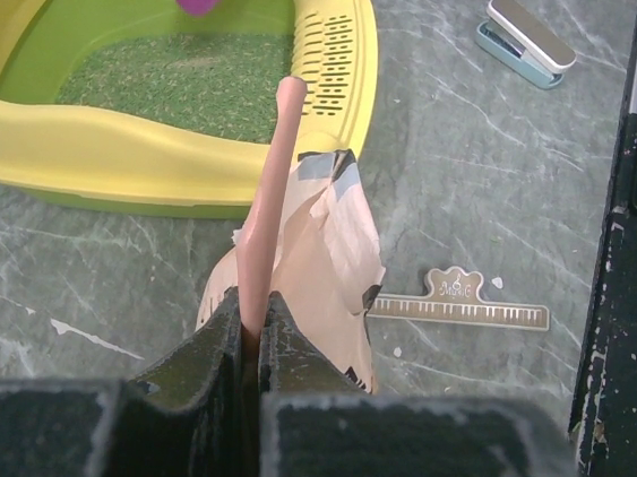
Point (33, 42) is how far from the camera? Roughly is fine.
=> 0.49 meters
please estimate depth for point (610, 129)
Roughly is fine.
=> 0.50 meters
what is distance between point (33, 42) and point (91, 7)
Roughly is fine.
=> 0.08 meters
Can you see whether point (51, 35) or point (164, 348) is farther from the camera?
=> point (51, 35)
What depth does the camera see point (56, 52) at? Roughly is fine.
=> 0.52 meters
